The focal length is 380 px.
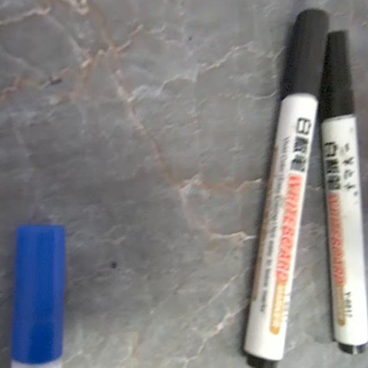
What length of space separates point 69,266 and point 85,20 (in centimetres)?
7.1

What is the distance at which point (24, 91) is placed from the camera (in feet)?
0.347

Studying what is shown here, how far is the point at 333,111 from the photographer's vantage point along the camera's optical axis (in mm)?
180

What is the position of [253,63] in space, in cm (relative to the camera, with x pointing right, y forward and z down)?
(2.7, 16.2, -4.5)

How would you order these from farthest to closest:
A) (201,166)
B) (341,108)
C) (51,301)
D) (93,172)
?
(341,108), (201,166), (93,172), (51,301)

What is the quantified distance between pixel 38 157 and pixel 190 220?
59 mm

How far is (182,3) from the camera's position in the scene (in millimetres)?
141

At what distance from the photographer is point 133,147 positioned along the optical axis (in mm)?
127

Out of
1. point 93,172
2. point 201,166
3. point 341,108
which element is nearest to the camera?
point 93,172

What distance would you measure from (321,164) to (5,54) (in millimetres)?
144

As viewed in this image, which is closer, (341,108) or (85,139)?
(85,139)

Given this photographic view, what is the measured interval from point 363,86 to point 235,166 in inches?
3.79

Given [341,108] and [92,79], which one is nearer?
[92,79]

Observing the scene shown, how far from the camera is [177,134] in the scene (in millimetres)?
138

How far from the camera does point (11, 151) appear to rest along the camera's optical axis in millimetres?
103

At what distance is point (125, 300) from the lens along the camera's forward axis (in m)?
0.124

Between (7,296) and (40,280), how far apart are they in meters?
0.014

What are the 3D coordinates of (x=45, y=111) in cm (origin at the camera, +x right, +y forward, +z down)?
(-4.1, 10.9, -2.0)

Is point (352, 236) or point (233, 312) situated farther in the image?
point (352, 236)

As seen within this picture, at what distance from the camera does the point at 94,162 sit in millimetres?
119

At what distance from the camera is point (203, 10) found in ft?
0.480

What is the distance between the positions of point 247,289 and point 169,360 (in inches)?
1.70

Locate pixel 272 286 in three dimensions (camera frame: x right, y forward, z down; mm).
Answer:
(33, 151, 37)
